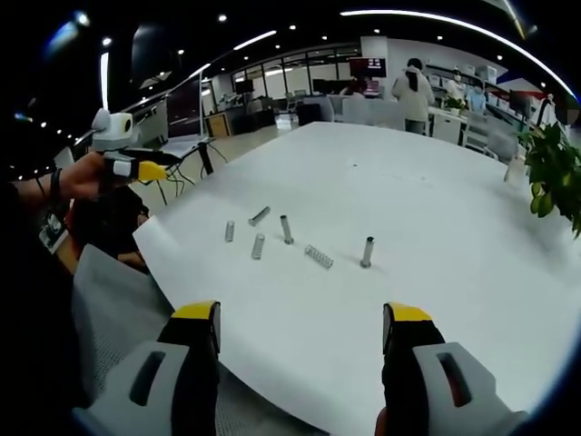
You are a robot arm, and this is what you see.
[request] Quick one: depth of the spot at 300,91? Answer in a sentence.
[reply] The spot at 300,91 lies at roughly 454.6 cm from the camera.
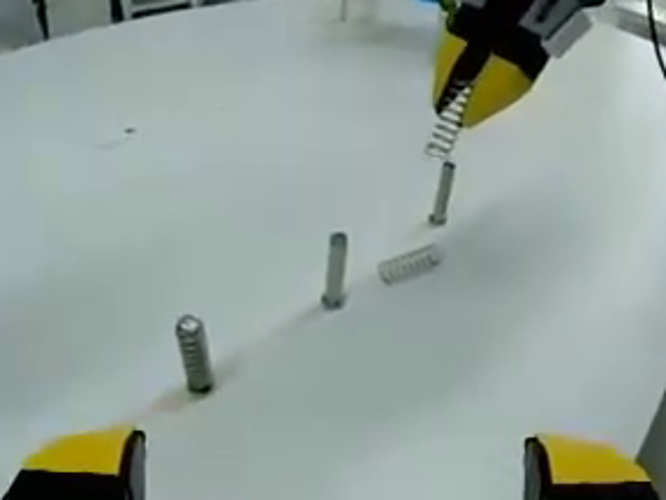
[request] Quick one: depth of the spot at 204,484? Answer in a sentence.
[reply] The spot at 204,484 lies at roughly 23.3 cm from the camera.
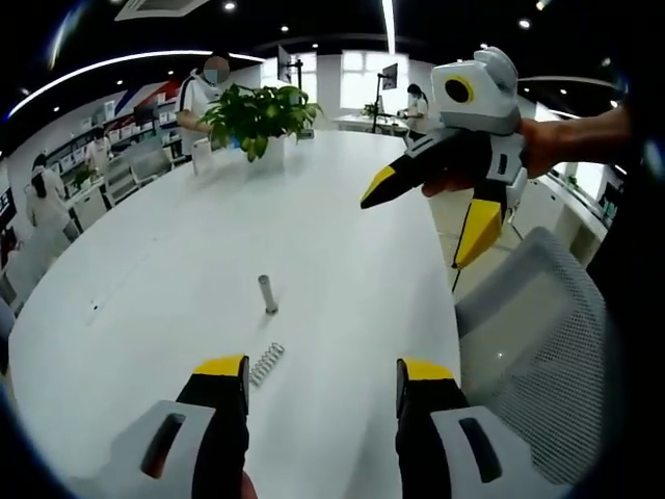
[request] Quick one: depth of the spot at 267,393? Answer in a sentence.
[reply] The spot at 267,393 lies at roughly 18.6 cm from the camera.
